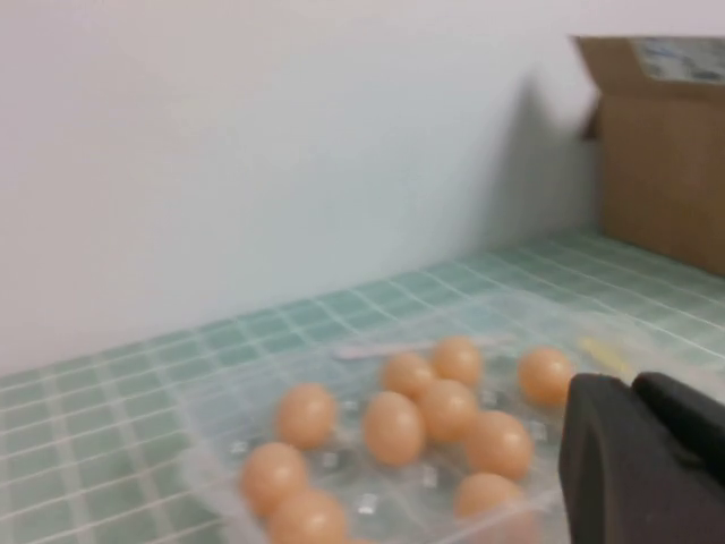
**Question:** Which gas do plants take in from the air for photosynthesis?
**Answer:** Carbon dioxide

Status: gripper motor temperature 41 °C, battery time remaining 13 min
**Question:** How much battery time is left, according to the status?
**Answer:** 13 min

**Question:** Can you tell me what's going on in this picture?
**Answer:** A clear plastic container holding several brown, egg-like objects sits on a green tiled surface, with a brown box behind it and a dark gripper at the right edge.

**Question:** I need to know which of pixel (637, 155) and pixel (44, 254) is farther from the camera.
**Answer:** I'd go with pixel (637, 155).

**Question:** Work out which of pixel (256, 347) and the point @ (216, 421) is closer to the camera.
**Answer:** It looks like the point @ (216, 421) is nearer.

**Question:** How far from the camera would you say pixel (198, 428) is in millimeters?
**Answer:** 481 mm from the camera.

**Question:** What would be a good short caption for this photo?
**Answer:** Brown eggs in a clear container

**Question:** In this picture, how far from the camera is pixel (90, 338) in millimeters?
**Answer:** 661 mm from the camera.

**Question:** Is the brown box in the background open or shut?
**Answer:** It looks open, with a flap sticking out at the top.

